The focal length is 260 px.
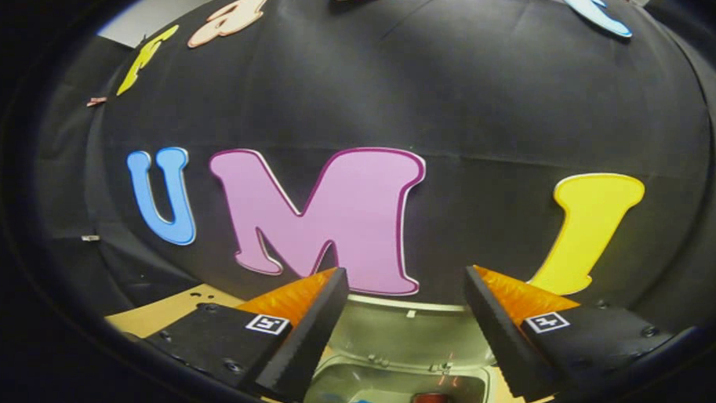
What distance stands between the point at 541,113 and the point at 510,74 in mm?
69

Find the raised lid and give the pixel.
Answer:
(404, 329)

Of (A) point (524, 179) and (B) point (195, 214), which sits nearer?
(A) point (524, 179)

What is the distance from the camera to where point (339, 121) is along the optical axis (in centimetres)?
31.5

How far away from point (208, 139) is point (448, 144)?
41.6 centimetres

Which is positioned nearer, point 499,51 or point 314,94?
point 499,51

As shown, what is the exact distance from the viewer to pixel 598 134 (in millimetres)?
202

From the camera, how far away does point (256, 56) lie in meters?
0.33

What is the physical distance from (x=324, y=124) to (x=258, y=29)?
26.6cm

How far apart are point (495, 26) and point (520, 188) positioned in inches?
10.06

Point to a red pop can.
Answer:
[429, 402]

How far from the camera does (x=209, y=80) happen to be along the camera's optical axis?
14.42 inches

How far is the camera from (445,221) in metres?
0.31

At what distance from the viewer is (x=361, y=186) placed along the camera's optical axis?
32.7 centimetres

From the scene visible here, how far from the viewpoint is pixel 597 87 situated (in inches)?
7.08

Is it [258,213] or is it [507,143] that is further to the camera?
[258,213]

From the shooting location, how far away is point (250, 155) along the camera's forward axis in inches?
14.38

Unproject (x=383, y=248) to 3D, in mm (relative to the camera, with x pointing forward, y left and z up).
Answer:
(352, -36, -78)

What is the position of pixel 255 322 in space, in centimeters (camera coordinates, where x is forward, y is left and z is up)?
(8.0, 4.2, -5.4)
